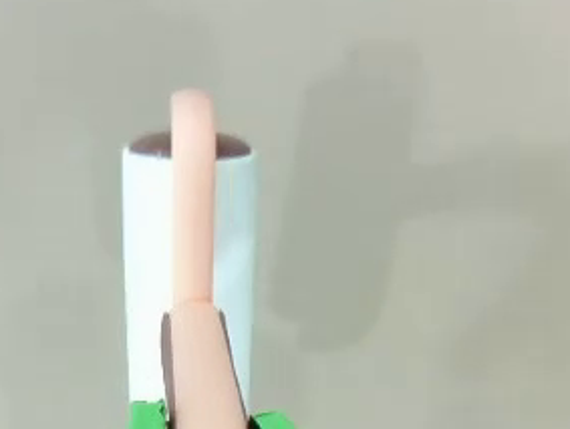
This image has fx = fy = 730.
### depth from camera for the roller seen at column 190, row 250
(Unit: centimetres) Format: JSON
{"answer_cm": 19.2}

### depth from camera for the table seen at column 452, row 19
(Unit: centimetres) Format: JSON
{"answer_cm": 35.6}

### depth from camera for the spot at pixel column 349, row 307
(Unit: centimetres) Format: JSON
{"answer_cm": 35.7}

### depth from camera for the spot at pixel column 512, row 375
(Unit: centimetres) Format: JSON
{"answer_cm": 34.8}

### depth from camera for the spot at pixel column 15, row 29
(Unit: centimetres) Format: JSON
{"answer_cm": 38.1}

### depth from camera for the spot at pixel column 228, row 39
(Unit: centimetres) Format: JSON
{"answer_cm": 36.8}

